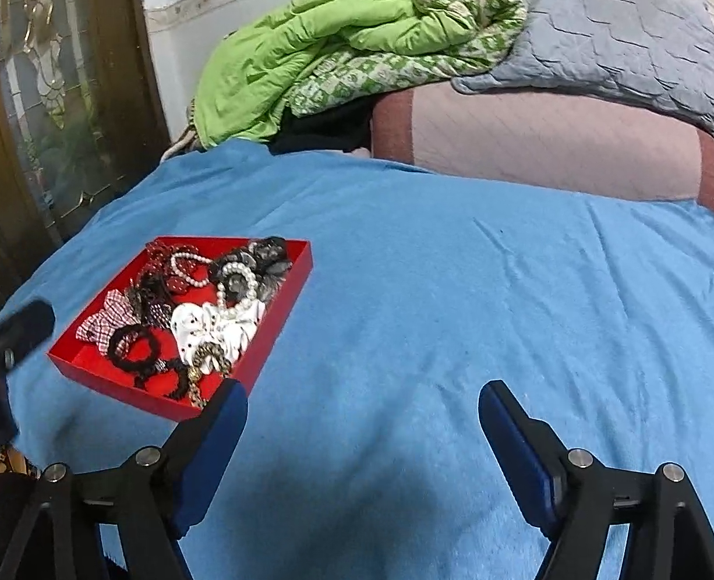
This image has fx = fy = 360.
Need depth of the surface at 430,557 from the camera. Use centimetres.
Approximately 16.6 cm.
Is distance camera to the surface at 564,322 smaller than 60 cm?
Yep.
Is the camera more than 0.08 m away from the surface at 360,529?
Yep.
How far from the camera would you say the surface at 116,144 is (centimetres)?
Approximately 94.7 cm.
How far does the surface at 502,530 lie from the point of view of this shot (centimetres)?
Approximately 17.2 cm.
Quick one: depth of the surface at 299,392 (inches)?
Approximately 11.1 in.
